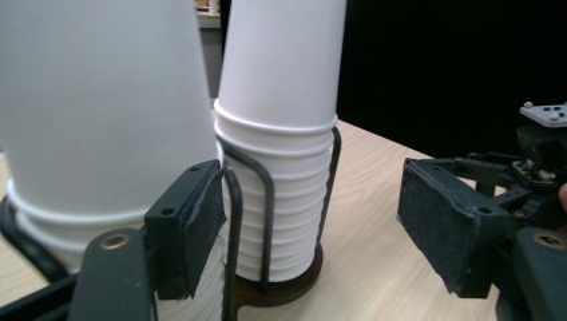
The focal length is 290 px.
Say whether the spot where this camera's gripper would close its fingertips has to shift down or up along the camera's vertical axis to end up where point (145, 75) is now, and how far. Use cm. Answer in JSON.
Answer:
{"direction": "up", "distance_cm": 3.6}

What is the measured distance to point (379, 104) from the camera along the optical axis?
1.206 m

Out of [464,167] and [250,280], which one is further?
[464,167]

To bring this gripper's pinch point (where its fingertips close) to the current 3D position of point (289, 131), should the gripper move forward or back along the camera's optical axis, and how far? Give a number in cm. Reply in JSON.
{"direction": "forward", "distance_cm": 6.6}

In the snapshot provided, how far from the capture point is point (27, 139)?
9.3 cm

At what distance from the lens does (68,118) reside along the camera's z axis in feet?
0.296

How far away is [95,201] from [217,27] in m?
1.840

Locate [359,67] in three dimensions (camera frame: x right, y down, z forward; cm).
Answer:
(31.0, -38.4, 119.4)

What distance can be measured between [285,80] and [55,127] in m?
0.113

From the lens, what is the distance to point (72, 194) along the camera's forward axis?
100mm

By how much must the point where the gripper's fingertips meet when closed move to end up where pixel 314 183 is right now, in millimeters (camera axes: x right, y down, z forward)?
(13, 9, 98)

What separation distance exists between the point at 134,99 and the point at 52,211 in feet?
0.167

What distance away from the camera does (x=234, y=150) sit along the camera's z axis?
0.183 m

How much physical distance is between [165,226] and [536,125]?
12.89 inches

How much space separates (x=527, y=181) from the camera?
9.75 inches

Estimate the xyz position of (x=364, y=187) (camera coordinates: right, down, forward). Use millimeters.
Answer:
(112, 38, 405)

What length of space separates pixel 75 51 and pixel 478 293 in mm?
129

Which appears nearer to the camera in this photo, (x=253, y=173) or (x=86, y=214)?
(x=86, y=214)

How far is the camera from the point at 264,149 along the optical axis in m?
0.182

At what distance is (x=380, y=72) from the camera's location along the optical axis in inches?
45.16

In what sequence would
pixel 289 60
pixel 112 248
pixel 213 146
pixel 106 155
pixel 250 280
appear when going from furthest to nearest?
pixel 250 280 > pixel 289 60 > pixel 213 146 > pixel 106 155 > pixel 112 248

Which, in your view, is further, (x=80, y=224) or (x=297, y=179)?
(x=297, y=179)

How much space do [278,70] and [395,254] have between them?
23.3cm

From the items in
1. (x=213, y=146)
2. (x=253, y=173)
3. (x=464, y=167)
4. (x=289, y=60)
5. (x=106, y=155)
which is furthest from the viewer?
(x=464, y=167)

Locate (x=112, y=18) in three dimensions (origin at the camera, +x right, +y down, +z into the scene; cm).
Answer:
(-5.1, -4.3, 8.6)

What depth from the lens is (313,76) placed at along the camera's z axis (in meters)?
0.173

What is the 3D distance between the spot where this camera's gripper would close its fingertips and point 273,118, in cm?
7.4
